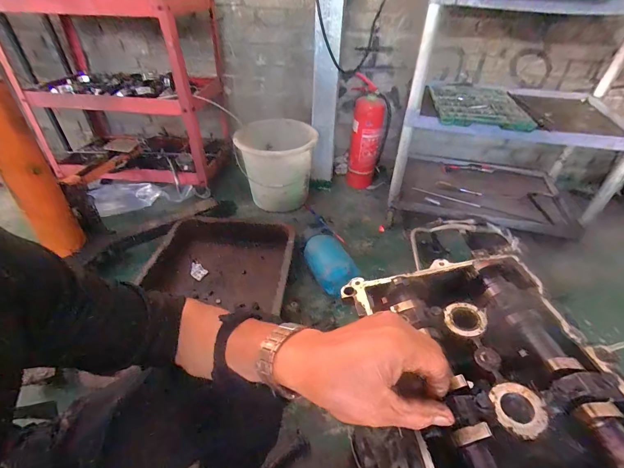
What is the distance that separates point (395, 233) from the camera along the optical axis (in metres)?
1.230

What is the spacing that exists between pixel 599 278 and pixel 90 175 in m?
1.895

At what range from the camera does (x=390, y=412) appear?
218 millimetres

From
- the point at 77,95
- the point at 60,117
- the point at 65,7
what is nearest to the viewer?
the point at 65,7

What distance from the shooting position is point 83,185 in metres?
1.259

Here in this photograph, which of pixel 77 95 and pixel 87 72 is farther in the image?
pixel 87 72

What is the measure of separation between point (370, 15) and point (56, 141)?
5.022ft

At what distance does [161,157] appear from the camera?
1.310 m

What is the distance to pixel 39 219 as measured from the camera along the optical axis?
28.95 inches

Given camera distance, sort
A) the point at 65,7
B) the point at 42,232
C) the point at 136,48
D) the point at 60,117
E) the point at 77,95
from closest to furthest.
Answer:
1. the point at 42,232
2. the point at 65,7
3. the point at 77,95
4. the point at 136,48
5. the point at 60,117

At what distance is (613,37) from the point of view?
111.4cm

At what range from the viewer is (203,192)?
51.26 inches

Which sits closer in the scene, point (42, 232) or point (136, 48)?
point (42, 232)

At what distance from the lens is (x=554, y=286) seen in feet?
3.703

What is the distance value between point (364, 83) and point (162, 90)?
772mm

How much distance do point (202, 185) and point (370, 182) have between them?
75.1 centimetres

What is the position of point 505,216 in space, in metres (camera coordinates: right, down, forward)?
(0.695, -0.064, 1.124)

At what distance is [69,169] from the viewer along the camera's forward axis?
1.281 meters

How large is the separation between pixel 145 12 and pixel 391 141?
100.4cm

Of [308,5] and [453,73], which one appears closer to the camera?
[308,5]

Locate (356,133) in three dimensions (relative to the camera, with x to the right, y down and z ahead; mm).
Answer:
(190, -433, 1342)

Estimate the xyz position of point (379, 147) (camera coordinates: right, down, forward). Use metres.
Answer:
(0.302, -0.382, 1.387)

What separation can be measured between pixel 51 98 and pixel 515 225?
1750 millimetres
